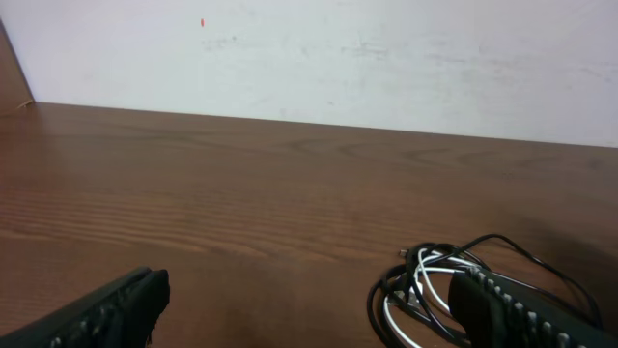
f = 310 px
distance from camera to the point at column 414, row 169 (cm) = 48
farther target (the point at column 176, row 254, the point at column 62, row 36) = point at column 62, row 36
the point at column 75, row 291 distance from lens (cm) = 26
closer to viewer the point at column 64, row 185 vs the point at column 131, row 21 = point at column 64, row 185
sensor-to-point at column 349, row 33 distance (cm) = 50
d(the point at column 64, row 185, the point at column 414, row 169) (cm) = 47
